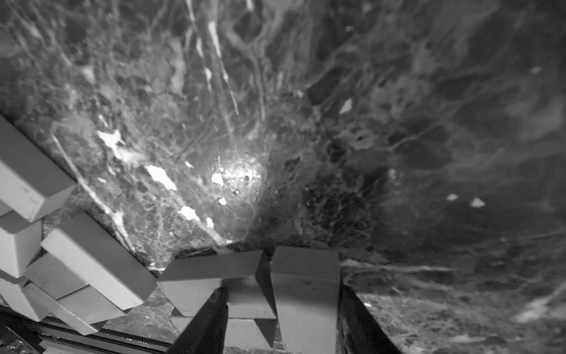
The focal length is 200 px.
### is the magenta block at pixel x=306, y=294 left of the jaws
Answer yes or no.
no

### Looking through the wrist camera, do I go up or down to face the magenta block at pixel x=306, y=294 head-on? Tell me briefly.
Up in the wrist-cam view.

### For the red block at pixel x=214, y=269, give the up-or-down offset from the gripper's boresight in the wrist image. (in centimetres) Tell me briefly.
Just 0.9 cm up.

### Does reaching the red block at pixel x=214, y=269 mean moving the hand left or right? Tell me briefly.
My answer: left.

